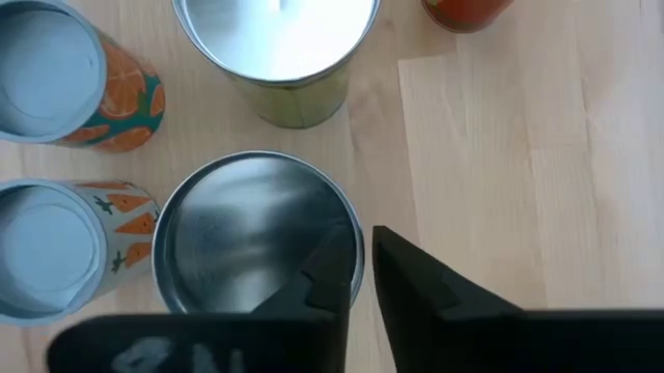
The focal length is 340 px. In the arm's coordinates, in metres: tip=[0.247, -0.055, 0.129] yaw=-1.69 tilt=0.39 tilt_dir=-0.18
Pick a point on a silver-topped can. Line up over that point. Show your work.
Silver-topped can: at (250, 233)
Where the gripper would land: (339, 215)
Error right in the picture: about -0.037 m
Error up in the picture: about 0.003 m
Picture right, in the arm's axes = (cos(yaw), sin(yaw)) = (cos(-1.69), sin(-1.69)) = (-0.119, -0.993)
Picture up, in the arm's axes = (-sin(yaw), cos(yaw)) = (0.993, -0.119)
Move = error right * picture right + error up * picture up = -0.037 * (-0.119, -0.993) + 0.003 * (0.993, -0.119) = (0.007, 0.036) m
New position = tip + move = (0.247, -0.055) + (0.007, 0.036) = (0.254, -0.019) m
Distance to move = sqrt(0.007^2 + 0.036^2) = 0.037 m
Already lined up (within 0.02 m)? 0.037 >= 0.02, so no
